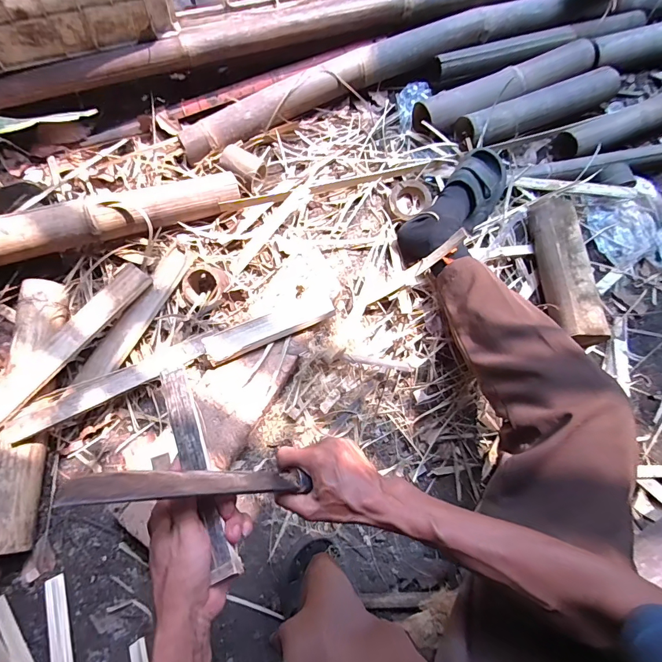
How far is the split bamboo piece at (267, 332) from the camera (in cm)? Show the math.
Edges: (204, 354), (330, 301)
True span ≈ 23.6 cm
Apparent span = sqrt((330 - 204)^2 + (354 - 301)^2) = 137 px
Focal length ≈ 380 px
Distance from the camera = focal length * true span / apparent span = 380 * 23.6 / 137 = 65.5 cm
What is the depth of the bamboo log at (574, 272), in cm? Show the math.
Edges: (543, 199), (586, 348)
True span ≈ 29.4 cm
Apparent span = sqrt((586 - 543)^2 + (348 - 199)^2) = 155 px
Distance from the camera = focal length * true span / apparent span = 380 * 29.4 / 155 = 72.1 cm
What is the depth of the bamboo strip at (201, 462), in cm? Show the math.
Edges: (173, 370), (229, 579)
True span ≈ 22.0 cm
Apparent span = sqrt((229 - 173)^2 + (579 - 370)^2) = 216 px
Distance from the camera = focal length * true span / apparent span = 380 * 22.0 / 216 = 38.7 cm
